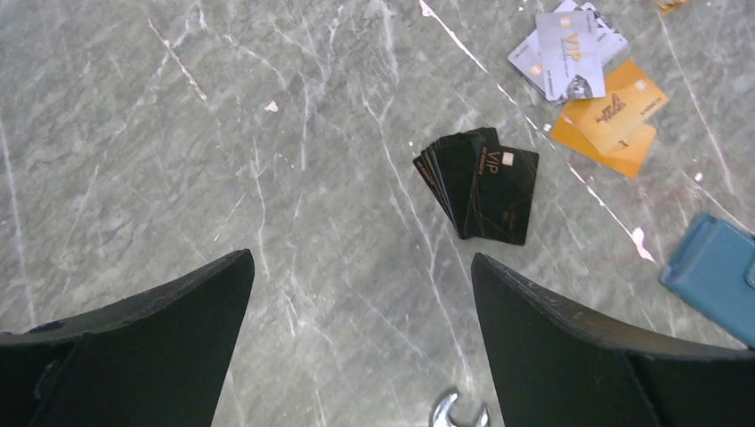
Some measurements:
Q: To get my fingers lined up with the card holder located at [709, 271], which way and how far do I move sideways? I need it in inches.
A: right: 11.4 in
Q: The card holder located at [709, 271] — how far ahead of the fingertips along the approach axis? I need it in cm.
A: 9.0 cm
